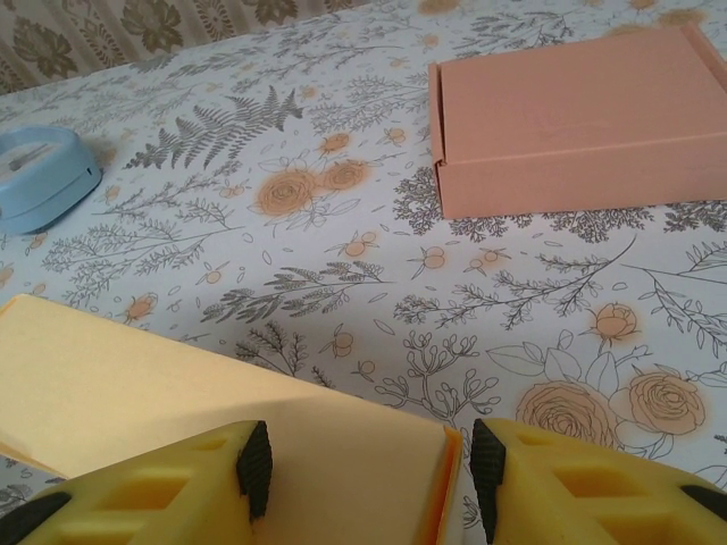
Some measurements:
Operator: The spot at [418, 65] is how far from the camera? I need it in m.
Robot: 0.369m
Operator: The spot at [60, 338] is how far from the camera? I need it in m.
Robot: 0.127m
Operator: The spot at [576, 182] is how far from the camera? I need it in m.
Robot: 0.229m
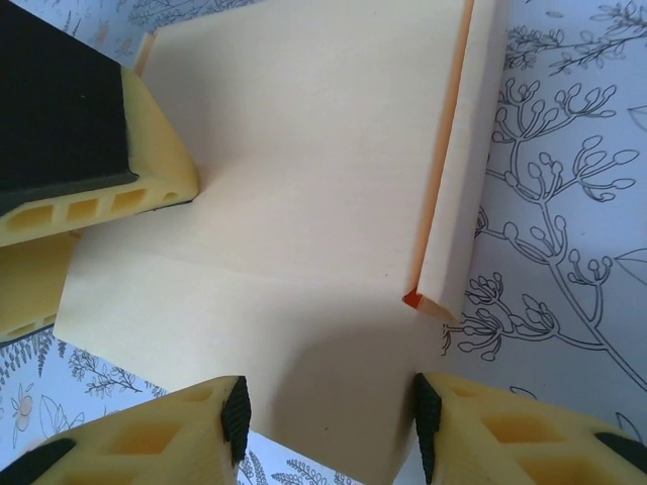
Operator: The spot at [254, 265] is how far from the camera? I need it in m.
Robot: 0.117m
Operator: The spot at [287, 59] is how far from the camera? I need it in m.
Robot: 0.134m
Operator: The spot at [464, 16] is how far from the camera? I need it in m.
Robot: 0.105m
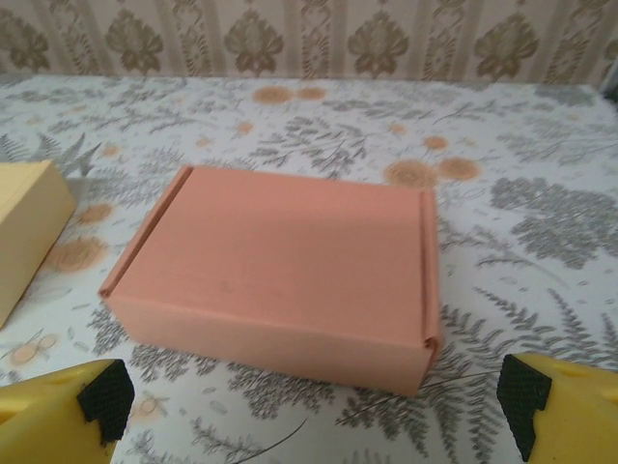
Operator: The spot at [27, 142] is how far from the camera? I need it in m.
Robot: 0.335m
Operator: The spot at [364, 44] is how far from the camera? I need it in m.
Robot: 0.425m
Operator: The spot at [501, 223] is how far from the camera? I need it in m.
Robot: 0.258m
